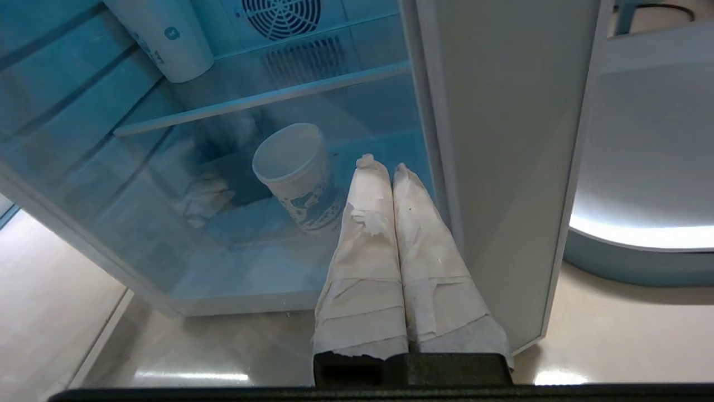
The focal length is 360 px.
Measured from the camera, the spot at (679, 341) is 0.276m away.
Measured from the camera, the spot at (165, 314) is 0.400m away.
Measured from the camera, the spot at (163, 273) is 0.389m away.
Measured from the camera, the spot at (582, 264) is 0.326m away.
Measured from the camera, the spot at (374, 140) is 0.475m away.
